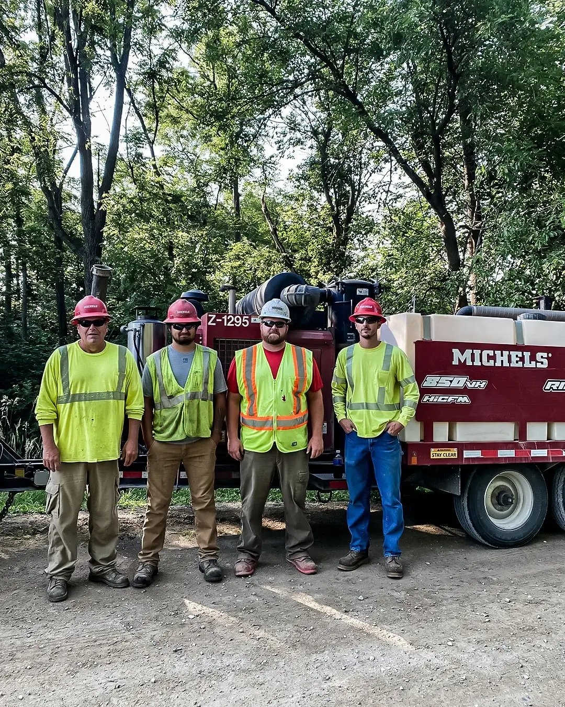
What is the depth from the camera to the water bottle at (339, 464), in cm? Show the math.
Opposite edges: (337, 450), (339, 479)
Physical size across the view ≈ 28.3 cm
Apparent size = √((339 − 337)² + (479 − 450)²) = 29 px
Focal length ≈ 560 px
Depth = focal length × physical size ÷ apparent size = 560 × 28.3 ÷ 29 = 546.5 cm
